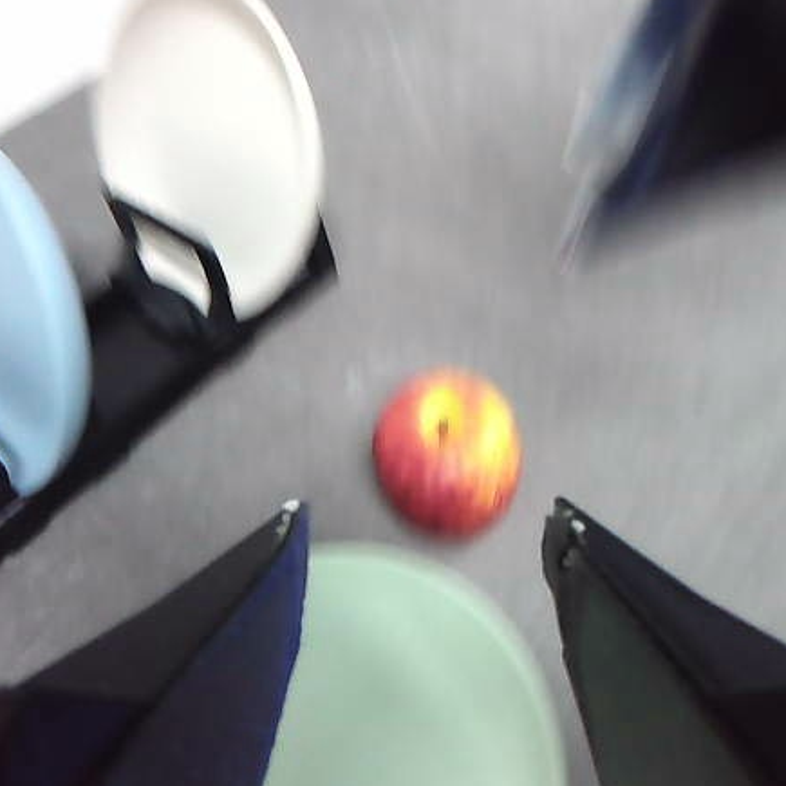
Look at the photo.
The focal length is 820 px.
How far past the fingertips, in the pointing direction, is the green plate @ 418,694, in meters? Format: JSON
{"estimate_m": 0.177}
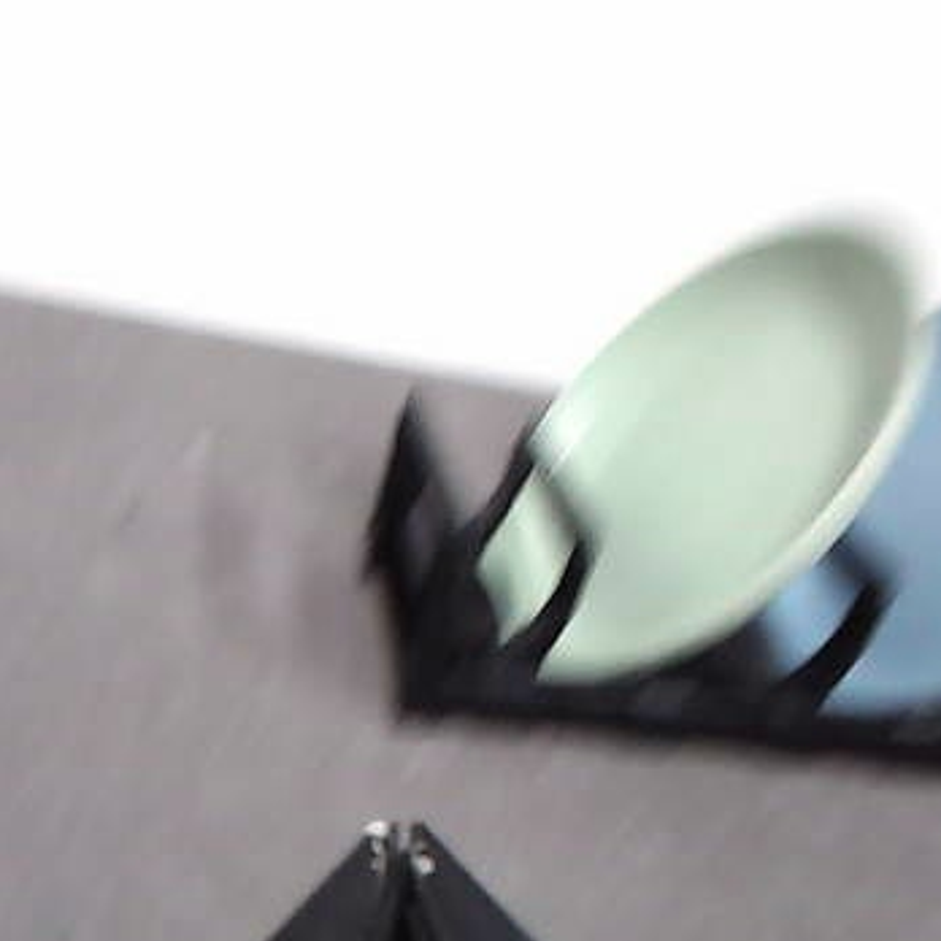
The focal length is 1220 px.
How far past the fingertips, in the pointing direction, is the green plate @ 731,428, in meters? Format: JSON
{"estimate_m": 0.372}
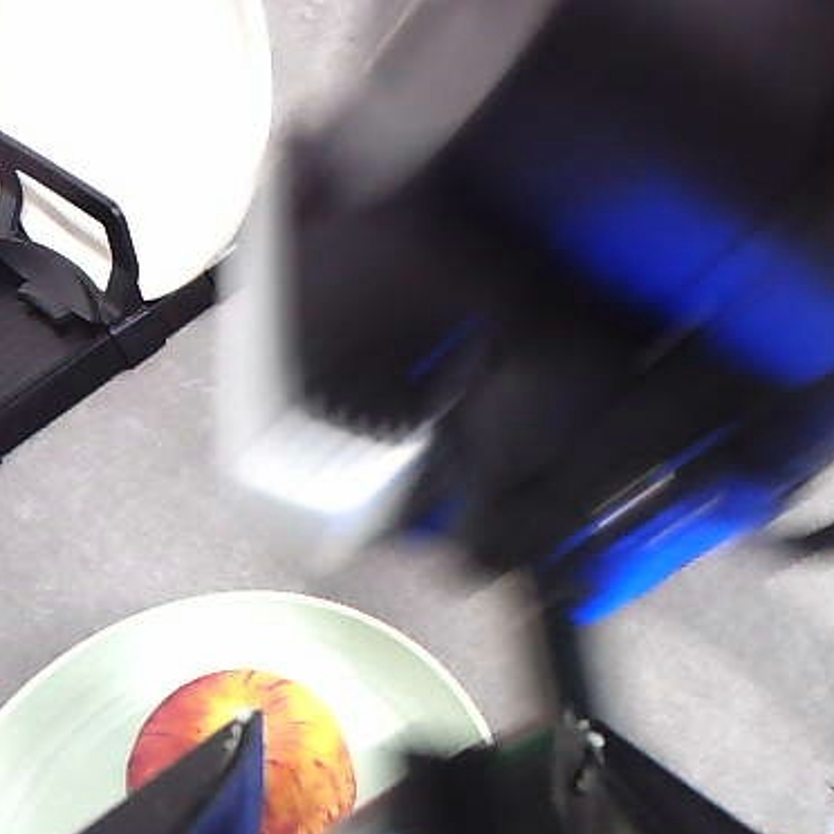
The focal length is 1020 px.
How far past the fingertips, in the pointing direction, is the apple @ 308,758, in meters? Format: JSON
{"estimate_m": 0.166}
